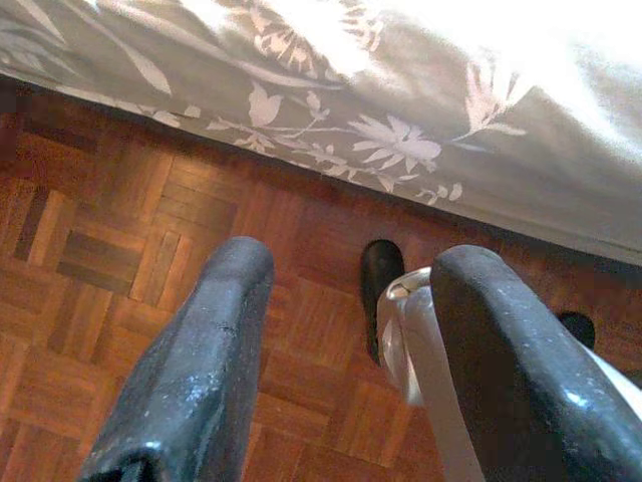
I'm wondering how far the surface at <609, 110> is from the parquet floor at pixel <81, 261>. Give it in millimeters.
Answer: 723 mm
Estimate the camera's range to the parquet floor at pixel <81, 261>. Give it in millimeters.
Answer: 668 mm
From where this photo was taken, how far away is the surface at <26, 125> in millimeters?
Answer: 651 mm
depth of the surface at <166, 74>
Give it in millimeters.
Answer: 321 mm
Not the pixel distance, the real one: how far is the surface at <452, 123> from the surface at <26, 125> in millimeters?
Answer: 689 mm
